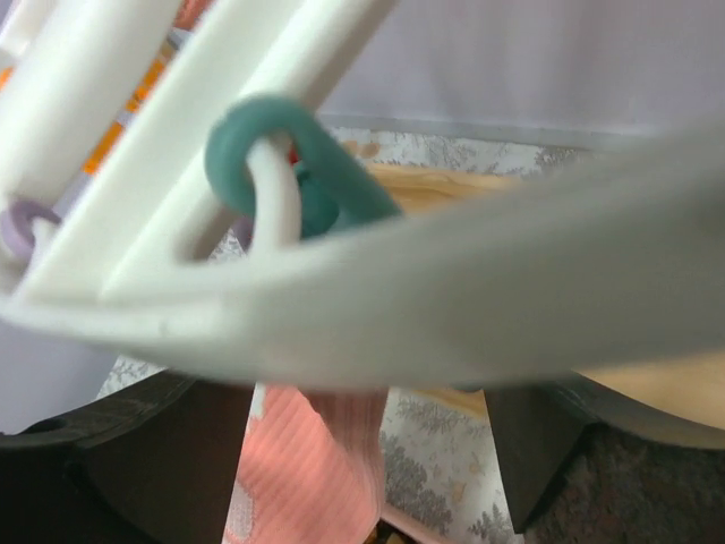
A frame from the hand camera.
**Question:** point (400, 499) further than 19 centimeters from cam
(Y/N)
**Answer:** Y

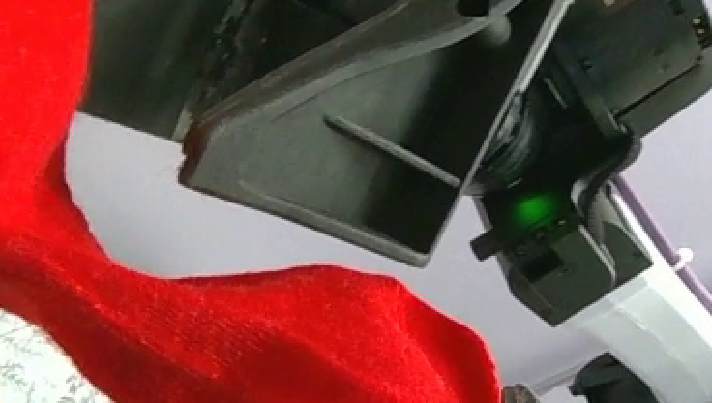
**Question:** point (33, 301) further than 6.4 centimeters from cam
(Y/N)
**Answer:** Y

